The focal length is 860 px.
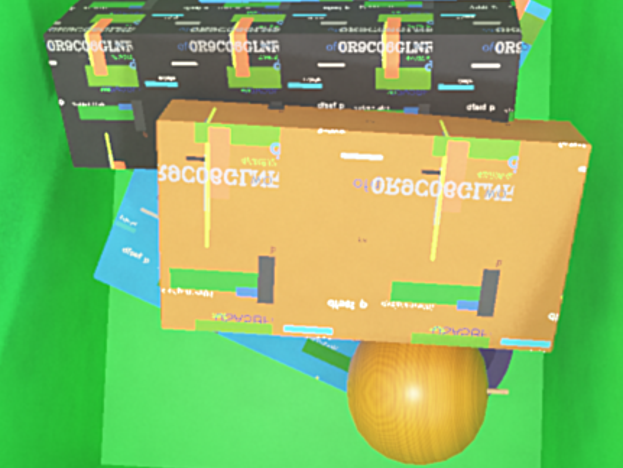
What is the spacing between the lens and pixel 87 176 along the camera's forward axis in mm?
525

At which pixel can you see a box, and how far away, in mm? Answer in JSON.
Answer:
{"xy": [366, 224], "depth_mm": 381}

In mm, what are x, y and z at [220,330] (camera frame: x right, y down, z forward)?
(-43, 45, 404)

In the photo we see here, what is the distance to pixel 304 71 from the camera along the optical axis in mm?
391

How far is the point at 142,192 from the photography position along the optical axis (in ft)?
1.499

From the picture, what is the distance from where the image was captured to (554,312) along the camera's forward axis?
15.56 inches

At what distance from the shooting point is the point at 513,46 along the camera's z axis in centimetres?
37.2

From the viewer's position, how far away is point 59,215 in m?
0.482

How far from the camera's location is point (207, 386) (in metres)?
0.567

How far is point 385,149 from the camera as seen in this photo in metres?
0.367

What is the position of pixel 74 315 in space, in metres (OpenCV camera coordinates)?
(-0.141, 0.049, 0.510)

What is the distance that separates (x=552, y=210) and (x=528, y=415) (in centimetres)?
21.9
